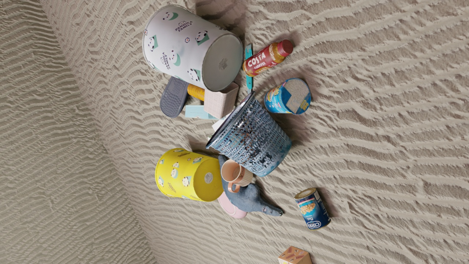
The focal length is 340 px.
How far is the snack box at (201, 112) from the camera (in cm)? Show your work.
Edge pixels: (185, 117), (218, 119)
Real span ≈ 12.8 cm
Span in the image = √((218 - 185)² + (119 - 117)²) = 33 px
Depth = focal length · real span / span in the image = 340 · 12.8 / 33 = 131.9 cm
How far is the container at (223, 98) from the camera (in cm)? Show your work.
Edge pixels: (204, 110), (238, 85)
Real span ≈ 14.4 cm
Span in the image = √((238 - 204)² + (110 - 85)²) = 42 px
Depth = focal length · real span / span in the image = 340 · 14.4 / 42 = 116.6 cm
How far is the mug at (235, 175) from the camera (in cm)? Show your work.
Edge pixels: (227, 160), (245, 186)
Real span ≈ 11.8 cm
Span in the image = √((245 - 227)² + (186 - 160)²) = 32 px
Depth = focal length · real span / span in the image = 340 · 11.8 / 32 = 125.4 cm
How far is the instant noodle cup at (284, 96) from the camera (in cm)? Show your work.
Edge pixels: (264, 96), (311, 96)
Real span ≈ 13.0 cm
Span in the image = 311 - 264 = 47 px
Depth = focal length · real span / span in the image = 340 · 13.0 / 47 = 94.0 cm
